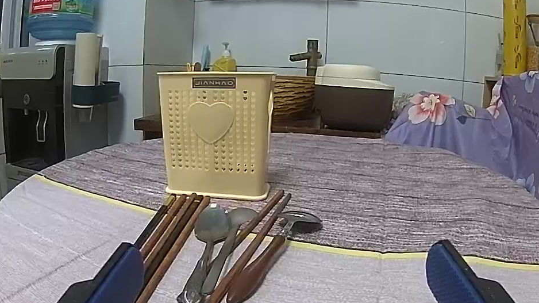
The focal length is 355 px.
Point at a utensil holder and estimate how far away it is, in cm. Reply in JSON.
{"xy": [218, 133], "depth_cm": 41.5}
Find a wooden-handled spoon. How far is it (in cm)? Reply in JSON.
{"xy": [278, 250], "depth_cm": 30.9}
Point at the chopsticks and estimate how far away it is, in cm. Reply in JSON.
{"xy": [168, 243], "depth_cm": 30.4}
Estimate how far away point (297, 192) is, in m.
0.461
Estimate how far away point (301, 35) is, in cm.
142.7
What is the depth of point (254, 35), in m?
1.458
